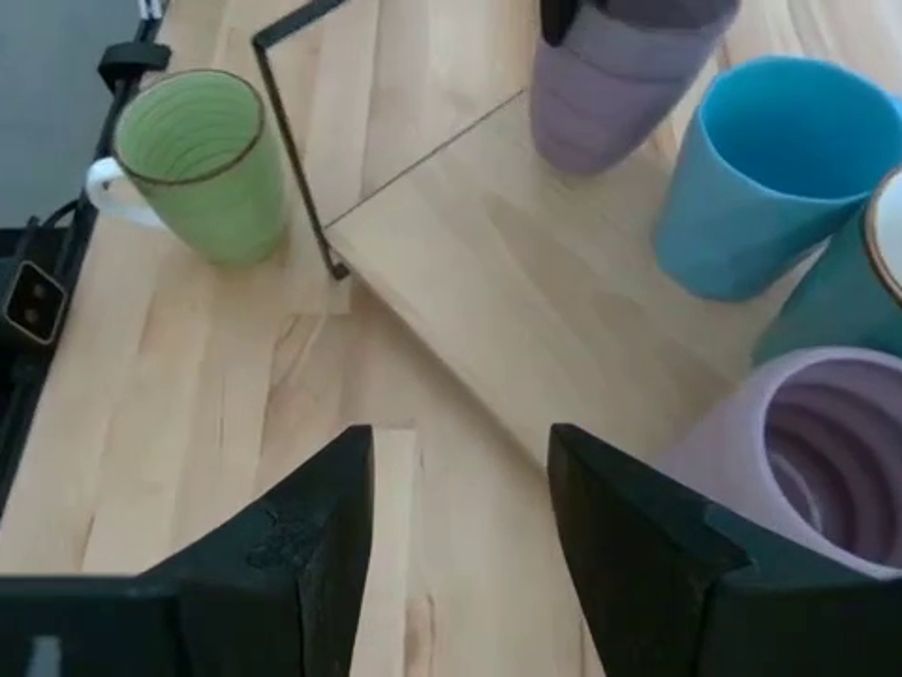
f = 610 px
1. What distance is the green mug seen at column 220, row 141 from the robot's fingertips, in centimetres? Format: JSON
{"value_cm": 34.0}
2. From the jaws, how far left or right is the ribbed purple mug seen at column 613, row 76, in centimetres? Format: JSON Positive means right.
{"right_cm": 8.6}
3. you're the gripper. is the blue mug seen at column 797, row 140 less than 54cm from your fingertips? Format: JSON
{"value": true}
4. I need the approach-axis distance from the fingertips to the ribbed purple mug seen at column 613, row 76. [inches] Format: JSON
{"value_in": 8.7}
